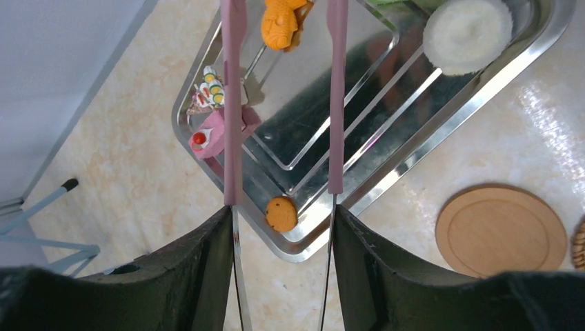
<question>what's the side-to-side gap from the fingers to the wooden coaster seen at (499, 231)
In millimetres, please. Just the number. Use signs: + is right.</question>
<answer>173</answer>
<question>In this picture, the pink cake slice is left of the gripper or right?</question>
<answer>left</answer>
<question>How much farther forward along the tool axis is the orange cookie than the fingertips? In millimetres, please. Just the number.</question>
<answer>102</answer>
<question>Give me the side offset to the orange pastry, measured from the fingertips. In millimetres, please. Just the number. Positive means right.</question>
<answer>-8</answer>
